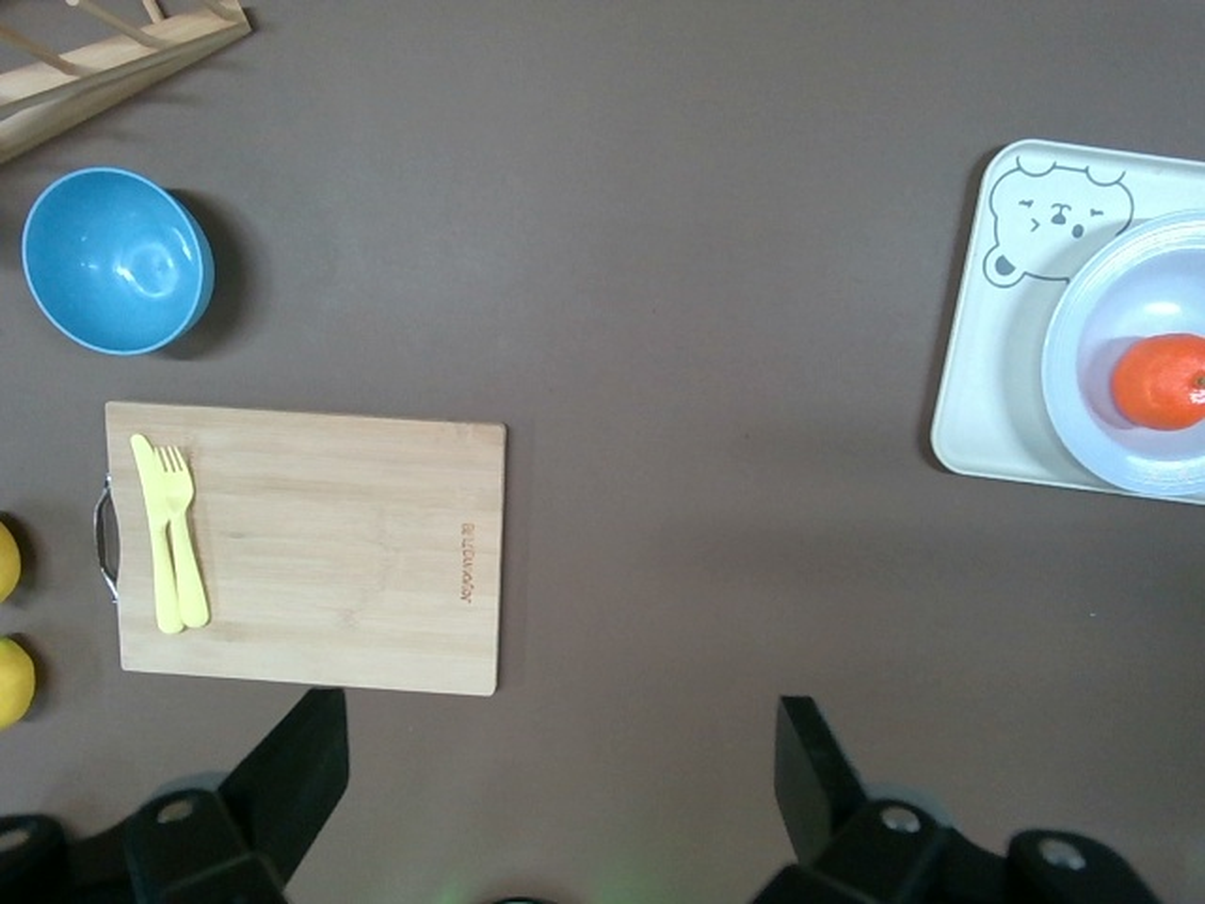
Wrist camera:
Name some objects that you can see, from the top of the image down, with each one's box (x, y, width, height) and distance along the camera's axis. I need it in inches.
- wooden rack: [0, 0, 250, 164]; 21.0 in
- white tray: [932, 139, 273, 356]; 22.6 in
- blue bowl: [23, 168, 192, 188]; 22.5 in
- white bowl: [1041, 211, 164, 286]; 22.9 in
- wooden cutting board: [105, 401, 400, 294]; 24.3 in
- yellow knife: [130, 435, 55, 200]; 24.5 in
- yellow fork: [156, 446, 55, 181]; 23.7 in
- yellow lemon: [0, 522, 21, 81]; 24.0 in

